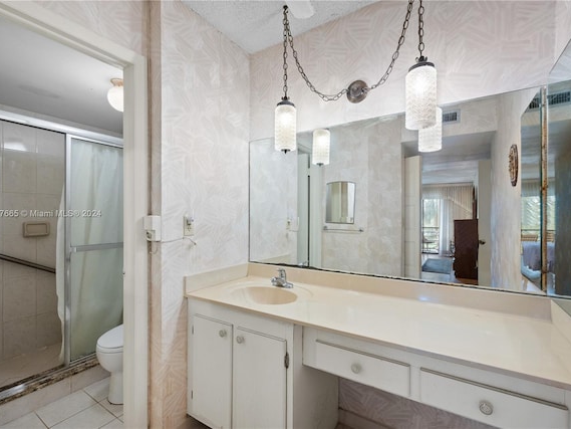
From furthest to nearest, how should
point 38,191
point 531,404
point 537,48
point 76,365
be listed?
point 38,191
point 76,365
point 537,48
point 531,404

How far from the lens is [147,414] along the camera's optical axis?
142cm

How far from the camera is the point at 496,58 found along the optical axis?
1.14 m

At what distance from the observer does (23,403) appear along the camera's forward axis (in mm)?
1707

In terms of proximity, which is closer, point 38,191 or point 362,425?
point 362,425

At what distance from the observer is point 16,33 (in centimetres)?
146

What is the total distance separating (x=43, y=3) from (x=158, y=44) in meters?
0.44

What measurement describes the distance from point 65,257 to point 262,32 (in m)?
2.26

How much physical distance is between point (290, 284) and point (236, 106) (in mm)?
1257

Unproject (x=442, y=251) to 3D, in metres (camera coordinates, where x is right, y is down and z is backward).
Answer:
(0.79, 0.19, -1.29)

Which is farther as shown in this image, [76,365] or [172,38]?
[76,365]

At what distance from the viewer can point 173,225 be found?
1.44 metres

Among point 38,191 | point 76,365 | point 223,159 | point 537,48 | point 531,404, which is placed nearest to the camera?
point 531,404

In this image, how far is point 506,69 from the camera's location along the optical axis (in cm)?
112

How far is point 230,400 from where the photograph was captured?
1297 millimetres

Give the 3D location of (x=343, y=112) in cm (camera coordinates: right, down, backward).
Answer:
(36, -62, -157)

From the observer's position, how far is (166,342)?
1.41m

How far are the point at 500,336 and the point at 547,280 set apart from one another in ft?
1.08

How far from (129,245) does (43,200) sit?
183 centimetres

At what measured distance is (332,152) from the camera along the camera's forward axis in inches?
64.3

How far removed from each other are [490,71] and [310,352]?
1.48 metres

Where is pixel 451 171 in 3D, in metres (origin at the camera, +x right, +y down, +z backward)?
(0.83, -0.21, -1.27)

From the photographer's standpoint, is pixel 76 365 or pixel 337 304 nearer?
pixel 337 304
